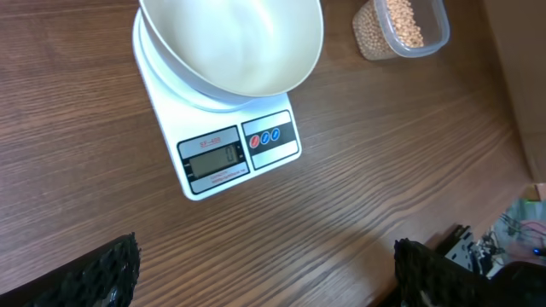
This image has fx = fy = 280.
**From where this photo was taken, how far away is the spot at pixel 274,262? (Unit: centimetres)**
The spot at pixel 274,262 sits about 32.6 cm away.

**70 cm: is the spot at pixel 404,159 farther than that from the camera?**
No

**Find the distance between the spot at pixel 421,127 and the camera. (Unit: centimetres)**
About 50.4 cm.

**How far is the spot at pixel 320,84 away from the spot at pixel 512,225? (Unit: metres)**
It comes to 2.448 m.

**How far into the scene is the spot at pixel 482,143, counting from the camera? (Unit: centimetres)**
Its depth is about 61.5 cm.

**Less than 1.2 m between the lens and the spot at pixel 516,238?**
No

